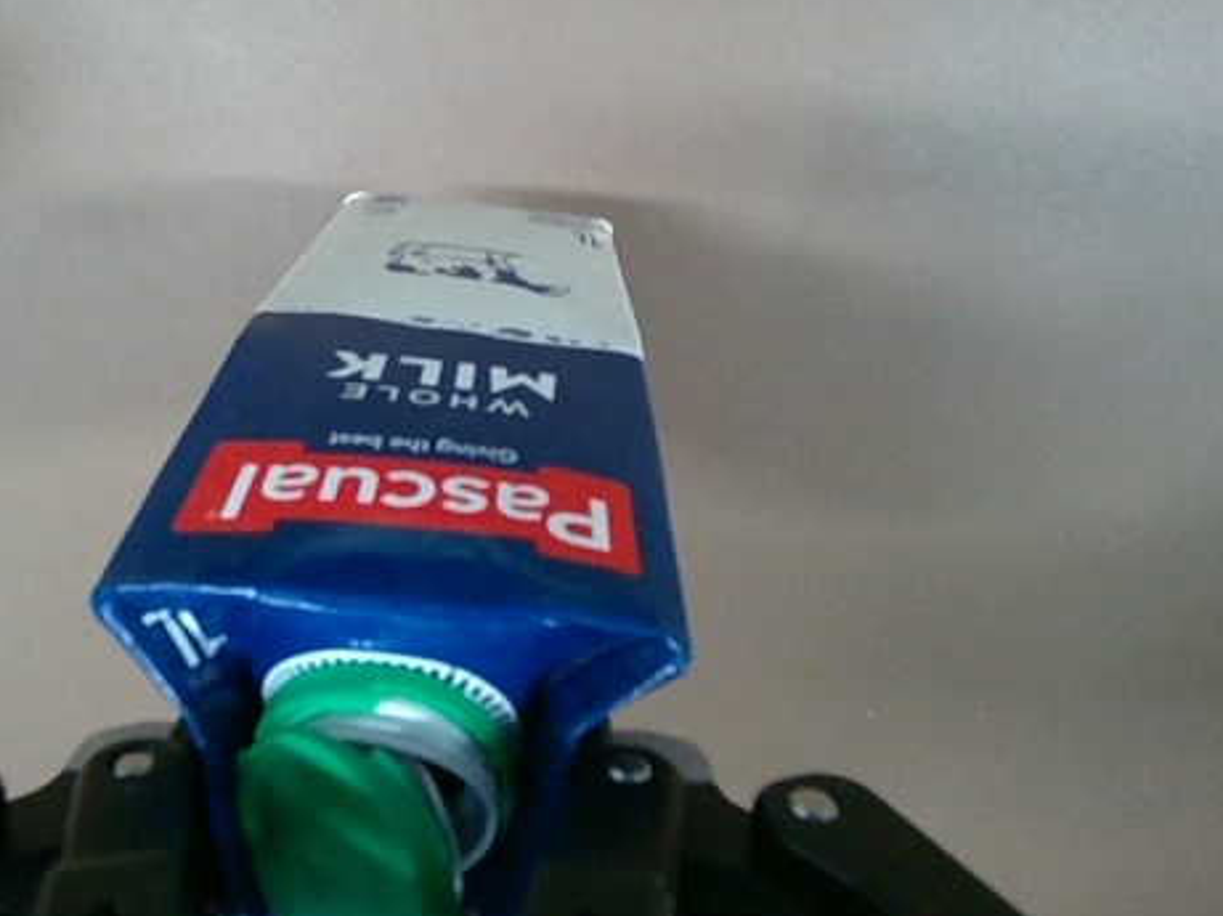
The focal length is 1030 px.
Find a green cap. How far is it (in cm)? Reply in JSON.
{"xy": [348, 824], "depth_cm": 11.3}
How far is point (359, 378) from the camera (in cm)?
16.6
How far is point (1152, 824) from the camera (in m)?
0.435
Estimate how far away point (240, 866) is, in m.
0.123
